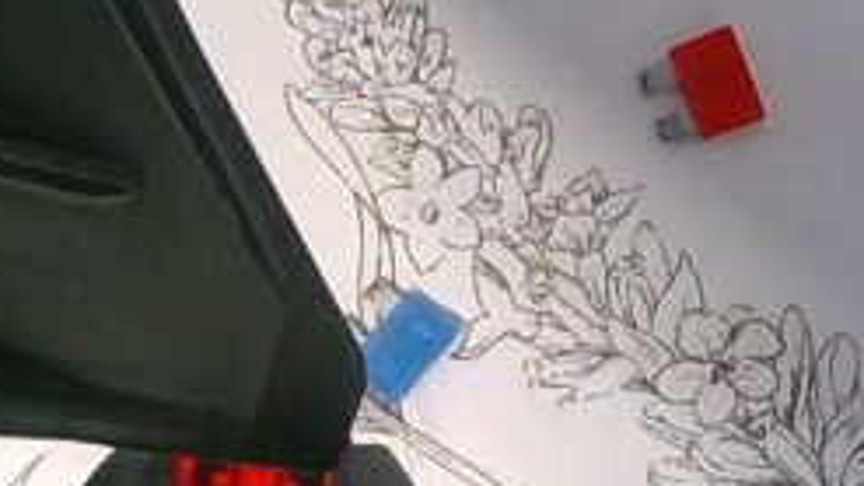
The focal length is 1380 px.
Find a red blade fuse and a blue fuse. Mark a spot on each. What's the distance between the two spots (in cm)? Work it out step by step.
Red blade fuse: pixel (711, 68), depth ≈ 25.6 cm
Blue fuse: pixel (414, 337), depth ≈ 26.4 cm
Offset in the image plane ≈ 7.4 cm
Depth offset = 26.4 - 25.6 = 0.8 cm
Total distance = sqrt(offset in the image plane^2 + depth offset^2) = sqrt(7.4^2 + 0.8^2) = 7.4 cm
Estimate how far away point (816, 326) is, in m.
0.251
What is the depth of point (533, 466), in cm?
26.0
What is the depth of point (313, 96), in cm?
27.4
